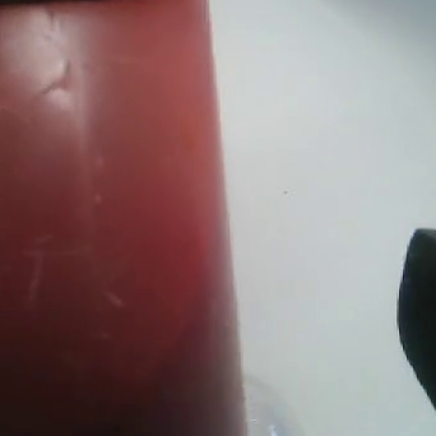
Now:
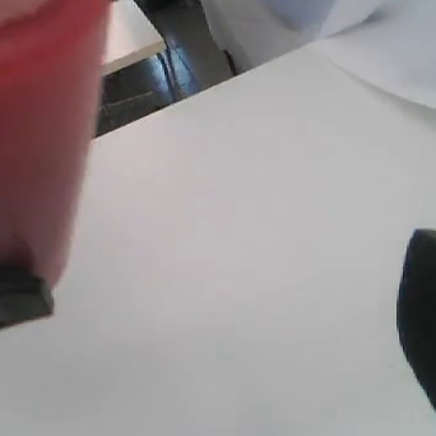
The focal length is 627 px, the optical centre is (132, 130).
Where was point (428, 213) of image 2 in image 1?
[244, 30]
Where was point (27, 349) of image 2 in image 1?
out of view
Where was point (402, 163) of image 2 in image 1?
out of view
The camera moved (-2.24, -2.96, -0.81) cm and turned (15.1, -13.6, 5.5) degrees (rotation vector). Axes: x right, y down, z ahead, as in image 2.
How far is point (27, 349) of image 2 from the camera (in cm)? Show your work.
Match in image 1: out of view, so can't triangulate
Depth by eye ≈ 57.7 cm
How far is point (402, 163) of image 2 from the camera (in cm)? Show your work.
Match in image 1: out of view, so can't triangulate
Depth by eye ≈ 60.3 cm
